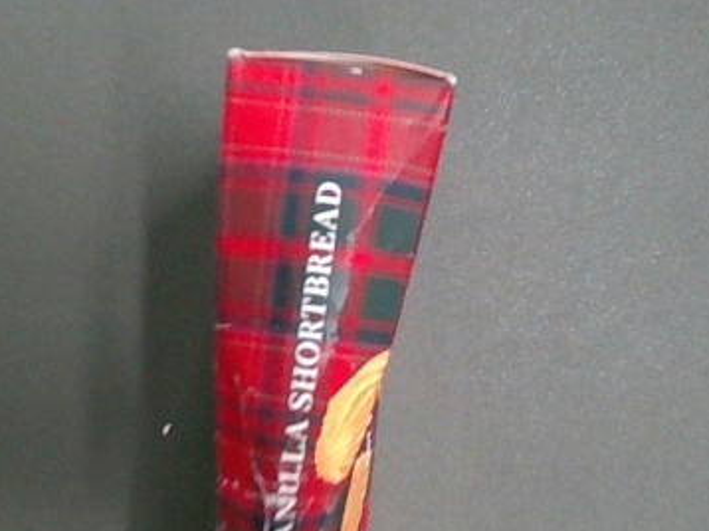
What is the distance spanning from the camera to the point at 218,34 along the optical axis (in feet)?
0.792

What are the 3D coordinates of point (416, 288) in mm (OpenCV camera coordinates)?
(19, 8, 247)

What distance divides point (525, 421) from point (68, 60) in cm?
18.4

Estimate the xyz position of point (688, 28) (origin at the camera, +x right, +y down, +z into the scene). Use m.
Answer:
(0.100, -0.070, 0.252)

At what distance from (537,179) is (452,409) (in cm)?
7.7

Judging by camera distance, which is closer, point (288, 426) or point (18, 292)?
point (288, 426)

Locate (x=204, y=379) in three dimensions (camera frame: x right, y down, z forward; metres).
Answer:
(-0.048, 0.037, 0.242)

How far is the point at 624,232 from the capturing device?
0.824 ft

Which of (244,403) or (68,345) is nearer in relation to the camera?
(244,403)

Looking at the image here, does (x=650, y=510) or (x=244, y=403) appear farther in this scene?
(x=650, y=510)

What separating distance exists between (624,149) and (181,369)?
0.508 ft

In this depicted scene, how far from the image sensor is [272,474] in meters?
0.134

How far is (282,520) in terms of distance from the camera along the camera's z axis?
133mm

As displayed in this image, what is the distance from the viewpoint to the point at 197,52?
0.241 m

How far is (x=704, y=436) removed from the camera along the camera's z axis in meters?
0.254

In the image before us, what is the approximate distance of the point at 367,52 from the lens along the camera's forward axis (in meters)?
0.245

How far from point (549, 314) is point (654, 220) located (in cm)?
4.3

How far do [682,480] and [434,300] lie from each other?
0.332ft

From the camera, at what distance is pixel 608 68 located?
25.0cm

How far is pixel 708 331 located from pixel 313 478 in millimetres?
167

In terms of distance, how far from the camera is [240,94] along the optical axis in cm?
13.6
